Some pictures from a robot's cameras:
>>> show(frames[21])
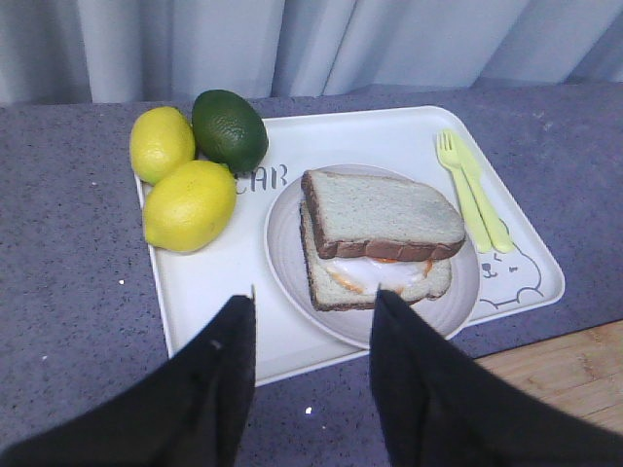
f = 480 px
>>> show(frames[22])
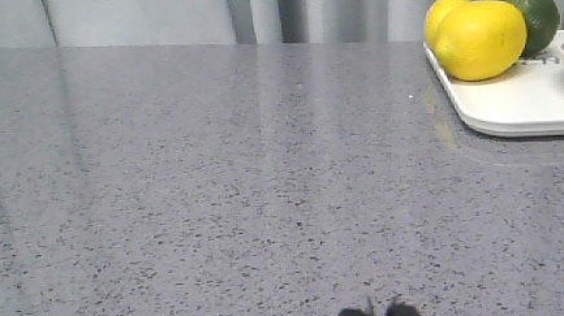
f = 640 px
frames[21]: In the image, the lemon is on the left.
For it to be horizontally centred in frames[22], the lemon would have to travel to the left.
